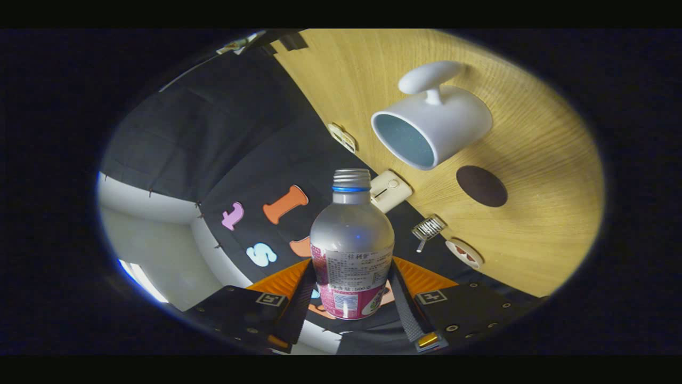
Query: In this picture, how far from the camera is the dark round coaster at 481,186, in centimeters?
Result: Looks like 19.1 centimeters.
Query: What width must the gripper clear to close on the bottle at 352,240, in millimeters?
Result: Something like 57 millimeters.
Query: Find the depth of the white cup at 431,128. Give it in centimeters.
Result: Roughly 8.3 centimeters.
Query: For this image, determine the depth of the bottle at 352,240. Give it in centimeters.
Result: The bottle at 352,240 sits about 10.3 centimeters away.
